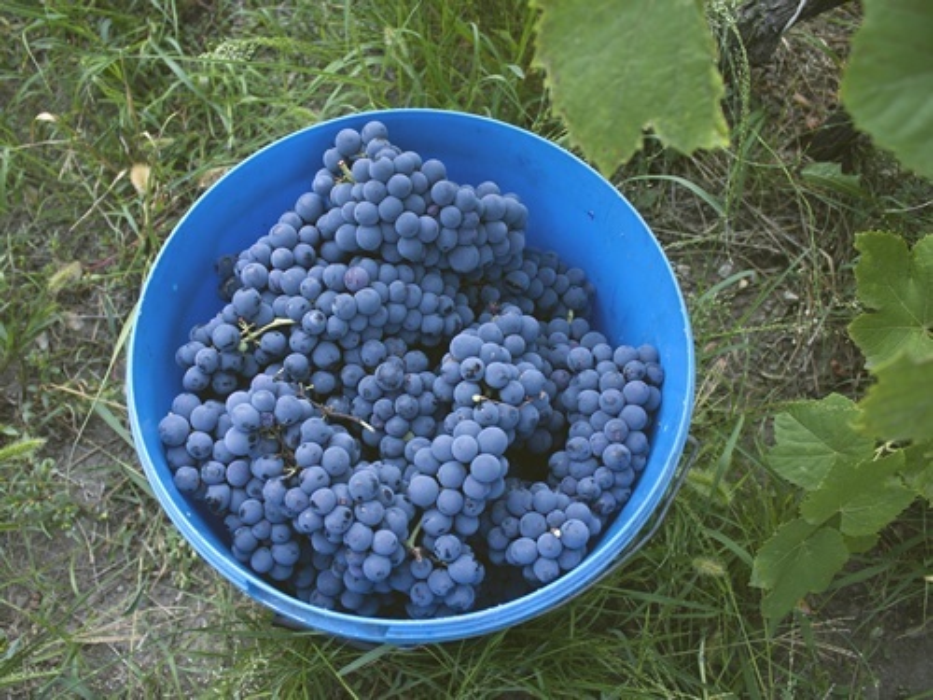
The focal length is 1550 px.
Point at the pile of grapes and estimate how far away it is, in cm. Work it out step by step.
Location: (405, 394)
Edge pixels: (230, 256), (592, 544)
Size in the image = sqrt((592 - 230)^2 + (544 - 256)^2) = 463 px
Real size ≈ 26.8 cm
Distance from the camera = focal length * real size / size in the image = 1550 * 26.8 / 463 = 89.7 cm
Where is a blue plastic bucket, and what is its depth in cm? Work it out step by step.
Location: (553, 223)
Edge pixels: (133, 351), (682, 307)
Size in the image = sqrt((682 - 133)^2 + (351 - 307)^2) = 551 px
Real size ≈ 33.8 cm
Distance from the camera = focal length * real size / size in the image = 1550 * 33.8 / 551 = 95.1 cm
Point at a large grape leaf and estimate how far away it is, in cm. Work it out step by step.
Location: (861, 495)
Edge pixels: (801, 514), (902, 482)
Size in the image = sqrt((902 - 801)^2 + (514 - 482)^2) = 106 px
Real size ≈ 6.0 cm
Distance from the camera = focal length * real size / size in the image = 1550 * 6.0 / 106 = 87.7 cm
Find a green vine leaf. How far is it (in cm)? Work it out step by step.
Location: (816, 441)
Edge pixels: (771, 467), (857, 415)
Size in the image = sqrt((857 - 771)^2 + (467 - 415)^2) = 100 px
Real size ≈ 5.9 cm
Distance from the camera = focal length * real size / size in the image = 1550 * 5.9 / 100 = 91.5 cm
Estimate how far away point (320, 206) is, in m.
0.935
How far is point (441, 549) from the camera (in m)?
0.856
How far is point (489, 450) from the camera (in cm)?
85.6
